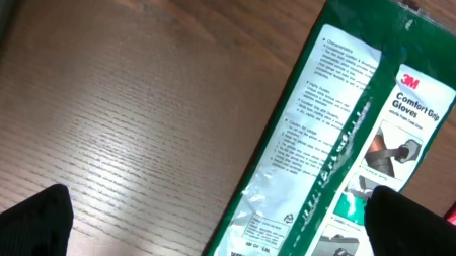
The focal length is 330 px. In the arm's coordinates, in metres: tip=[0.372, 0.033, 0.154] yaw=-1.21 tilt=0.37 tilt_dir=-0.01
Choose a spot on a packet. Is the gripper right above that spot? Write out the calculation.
Packet: at (383, 68)
Where the gripper would land: (186, 108)
Offset right in the picture ≈ 0.151 m
Offset up in the picture ≈ 0.033 m
Picture right, in the arm's axes = (cos(yaw), sin(yaw)) = (cos(-1.21), sin(-1.21)) = (0.353, -0.936)
Picture up, in the arm's axes = (-sin(yaw), cos(yaw)) = (0.936, 0.353)
Move = offset right × picture right + offset up × picture up = 0.151 × (0.353, -0.936) + 0.033 × (0.936, 0.353) = (0.084, -0.130) m
Goal = tip + move = (0.372, 0.033) + (0.084, -0.130) = (0.456, -0.097) m
Distance to move = √(0.084² + (-0.130)²) = 0.155 m
Lined up (within 0.02 m)? 0.155 ≥ 0.02, so no
